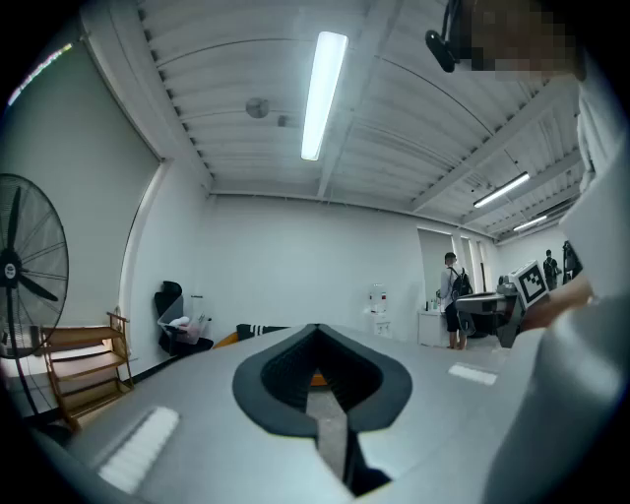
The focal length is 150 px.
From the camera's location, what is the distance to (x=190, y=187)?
5.571 ft

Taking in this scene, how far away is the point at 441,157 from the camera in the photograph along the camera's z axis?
1507 millimetres

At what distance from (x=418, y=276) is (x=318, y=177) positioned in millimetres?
2648

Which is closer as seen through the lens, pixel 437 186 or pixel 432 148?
pixel 432 148

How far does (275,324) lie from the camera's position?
1.995m

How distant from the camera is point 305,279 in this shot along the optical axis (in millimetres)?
2238

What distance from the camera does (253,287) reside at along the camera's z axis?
2.073 metres

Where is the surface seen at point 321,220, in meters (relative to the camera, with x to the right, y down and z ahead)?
(0.067, -0.550, 2.540)

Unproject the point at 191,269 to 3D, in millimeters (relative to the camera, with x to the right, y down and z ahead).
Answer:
(-1961, 275, 1896)

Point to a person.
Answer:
[454, 310]

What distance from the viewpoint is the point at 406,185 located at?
7.468 ft

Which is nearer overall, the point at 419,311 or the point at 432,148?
the point at 432,148

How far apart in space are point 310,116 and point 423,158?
169.8 centimetres

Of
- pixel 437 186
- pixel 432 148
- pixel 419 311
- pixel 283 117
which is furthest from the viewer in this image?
pixel 419 311

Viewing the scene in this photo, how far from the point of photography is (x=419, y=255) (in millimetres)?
2746

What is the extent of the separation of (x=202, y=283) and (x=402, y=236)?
3682mm

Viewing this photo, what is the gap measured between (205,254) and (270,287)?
1203 mm

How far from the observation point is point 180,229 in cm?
162.6
